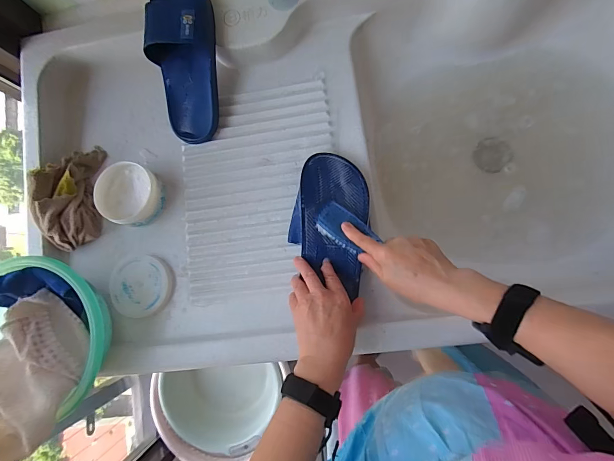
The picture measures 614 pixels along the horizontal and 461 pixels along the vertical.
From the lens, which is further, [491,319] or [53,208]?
[53,208]

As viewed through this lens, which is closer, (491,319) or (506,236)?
(491,319)

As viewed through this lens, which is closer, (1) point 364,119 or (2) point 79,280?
(2) point 79,280

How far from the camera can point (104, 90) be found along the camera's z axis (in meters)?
0.594

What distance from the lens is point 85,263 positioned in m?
0.559

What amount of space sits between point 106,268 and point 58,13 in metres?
0.483

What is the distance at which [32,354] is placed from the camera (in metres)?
0.437

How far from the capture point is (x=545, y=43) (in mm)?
652

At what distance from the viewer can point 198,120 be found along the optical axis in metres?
0.532

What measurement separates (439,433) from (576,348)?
14.7cm

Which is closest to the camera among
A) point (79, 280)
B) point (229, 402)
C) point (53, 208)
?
point (79, 280)

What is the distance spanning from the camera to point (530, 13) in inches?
24.55

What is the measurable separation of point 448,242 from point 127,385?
3.015 ft

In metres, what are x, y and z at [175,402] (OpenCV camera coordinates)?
(-0.350, 0.454, 0.928)

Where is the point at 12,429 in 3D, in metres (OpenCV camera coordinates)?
(-0.361, 0.242, 0.420)

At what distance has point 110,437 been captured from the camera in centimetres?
109.2

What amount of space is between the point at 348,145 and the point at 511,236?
13.21 inches

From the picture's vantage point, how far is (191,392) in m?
0.940

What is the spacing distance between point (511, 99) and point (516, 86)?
0.026 m

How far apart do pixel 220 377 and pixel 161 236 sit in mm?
570

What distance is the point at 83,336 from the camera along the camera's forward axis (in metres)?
0.465

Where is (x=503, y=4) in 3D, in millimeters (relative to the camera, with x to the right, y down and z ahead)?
(338, -389, 609)

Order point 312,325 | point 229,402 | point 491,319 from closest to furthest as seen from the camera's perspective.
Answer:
point 491,319 → point 312,325 → point 229,402
